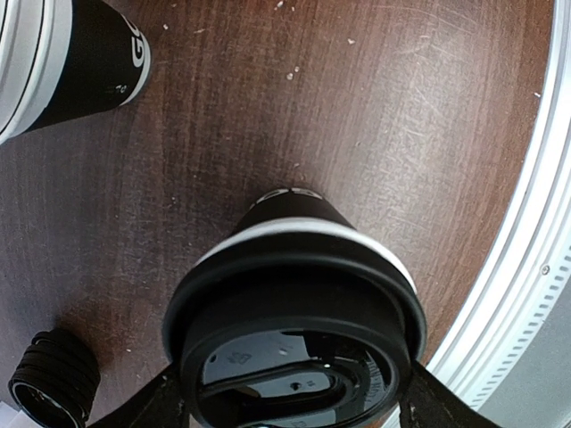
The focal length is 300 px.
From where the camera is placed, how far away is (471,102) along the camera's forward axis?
0.171m

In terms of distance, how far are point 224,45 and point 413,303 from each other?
0.175 m

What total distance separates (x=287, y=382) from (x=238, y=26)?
0.189 meters

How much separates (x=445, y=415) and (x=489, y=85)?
0.206 meters

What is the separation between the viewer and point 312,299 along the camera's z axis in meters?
0.072

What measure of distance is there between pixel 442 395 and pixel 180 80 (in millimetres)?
206

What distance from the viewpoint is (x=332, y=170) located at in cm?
18.9

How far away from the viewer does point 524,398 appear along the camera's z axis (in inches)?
11.31

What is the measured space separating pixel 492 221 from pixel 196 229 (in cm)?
22.5

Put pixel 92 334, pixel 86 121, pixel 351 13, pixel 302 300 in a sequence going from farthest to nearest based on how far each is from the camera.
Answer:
1. pixel 92 334
2. pixel 86 121
3. pixel 351 13
4. pixel 302 300

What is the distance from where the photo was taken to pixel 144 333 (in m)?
0.240

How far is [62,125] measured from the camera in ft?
0.575

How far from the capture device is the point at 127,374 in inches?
10.36

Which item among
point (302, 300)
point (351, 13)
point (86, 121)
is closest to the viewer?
point (302, 300)

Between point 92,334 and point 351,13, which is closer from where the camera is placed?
point 351,13

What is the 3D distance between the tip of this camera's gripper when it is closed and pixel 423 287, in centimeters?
16.4

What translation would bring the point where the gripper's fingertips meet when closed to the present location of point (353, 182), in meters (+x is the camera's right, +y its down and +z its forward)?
(0.038, -0.079, 0.099)

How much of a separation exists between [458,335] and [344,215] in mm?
168

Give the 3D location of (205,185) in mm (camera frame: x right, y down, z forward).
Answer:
(-58, -25, 193)

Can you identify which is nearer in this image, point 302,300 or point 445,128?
point 302,300

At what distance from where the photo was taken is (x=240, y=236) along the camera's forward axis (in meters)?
0.086

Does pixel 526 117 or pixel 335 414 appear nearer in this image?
pixel 335 414

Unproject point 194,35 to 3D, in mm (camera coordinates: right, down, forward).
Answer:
(-63, -119, 158)

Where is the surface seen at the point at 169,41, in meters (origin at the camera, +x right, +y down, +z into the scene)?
(-0.080, -0.117, 0.159)

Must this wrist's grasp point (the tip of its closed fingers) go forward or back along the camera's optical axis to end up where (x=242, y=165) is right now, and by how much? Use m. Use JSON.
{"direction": "forward", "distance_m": 0.096}

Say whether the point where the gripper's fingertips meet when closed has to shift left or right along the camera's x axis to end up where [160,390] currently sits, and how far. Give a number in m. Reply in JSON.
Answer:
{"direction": "left", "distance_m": 0.038}

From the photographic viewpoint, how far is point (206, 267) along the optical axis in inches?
3.15
